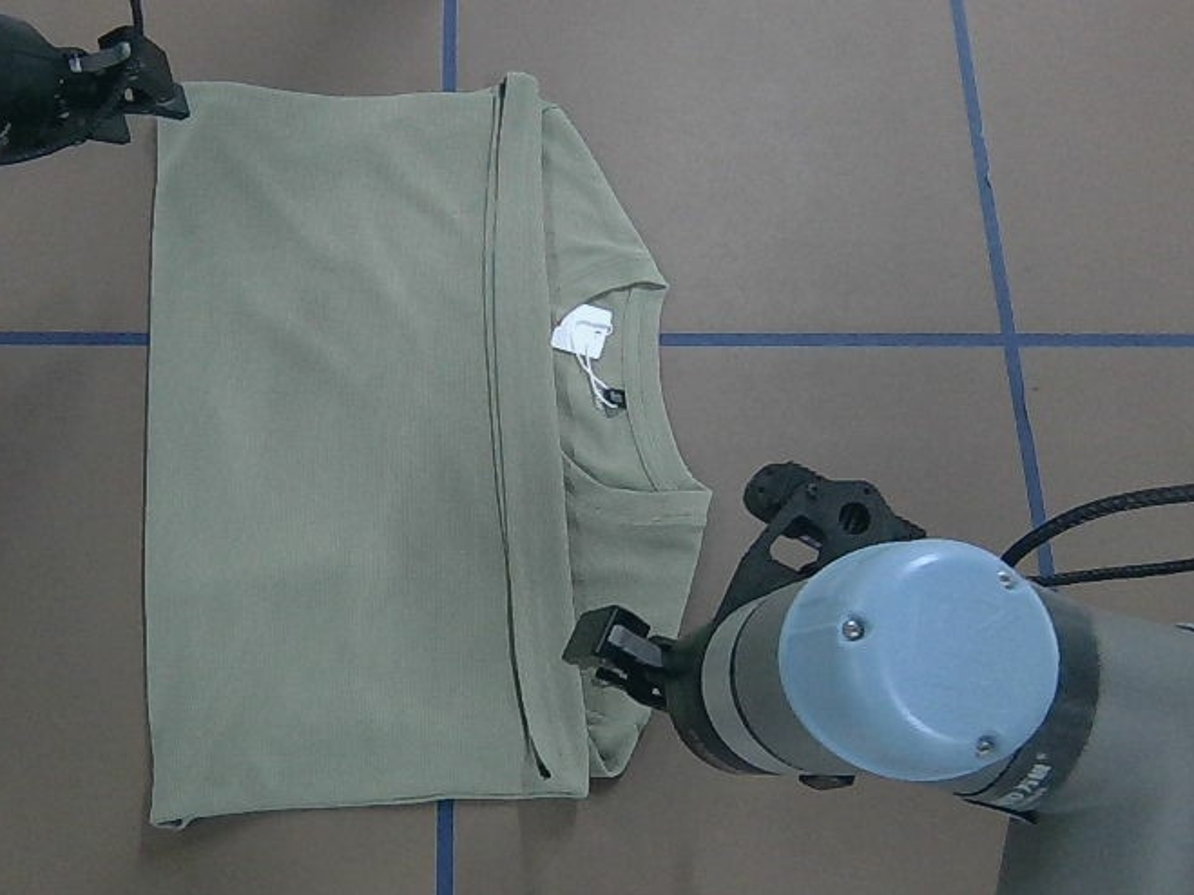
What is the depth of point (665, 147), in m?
0.962
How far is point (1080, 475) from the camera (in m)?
0.863
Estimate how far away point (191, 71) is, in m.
0.981
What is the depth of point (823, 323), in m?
0.904
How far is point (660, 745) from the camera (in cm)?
79.7
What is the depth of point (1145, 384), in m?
0.891
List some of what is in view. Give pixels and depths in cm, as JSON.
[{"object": "white paper price tag", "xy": [584, 332], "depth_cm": 89.7}]
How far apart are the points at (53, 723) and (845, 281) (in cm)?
62.6
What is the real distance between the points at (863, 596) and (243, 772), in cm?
47.5
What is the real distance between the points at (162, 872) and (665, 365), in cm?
47.2
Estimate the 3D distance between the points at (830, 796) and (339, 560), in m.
0.344
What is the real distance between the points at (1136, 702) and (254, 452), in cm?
58.2
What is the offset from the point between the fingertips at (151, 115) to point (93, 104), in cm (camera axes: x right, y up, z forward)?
-0.6, -2.4, -10.2
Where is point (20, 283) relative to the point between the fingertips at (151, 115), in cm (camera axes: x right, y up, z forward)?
-11.9, -9.1, 9.8
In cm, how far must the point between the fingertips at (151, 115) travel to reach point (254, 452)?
22.6
